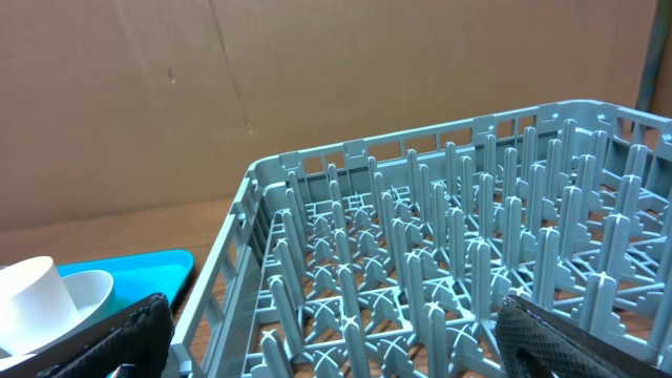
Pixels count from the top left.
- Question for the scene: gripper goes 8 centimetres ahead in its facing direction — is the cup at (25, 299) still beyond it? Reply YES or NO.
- YES
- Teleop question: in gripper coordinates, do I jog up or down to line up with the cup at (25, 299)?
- It's down.
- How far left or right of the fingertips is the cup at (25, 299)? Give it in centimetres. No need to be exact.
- Just about 29 centimetres left.
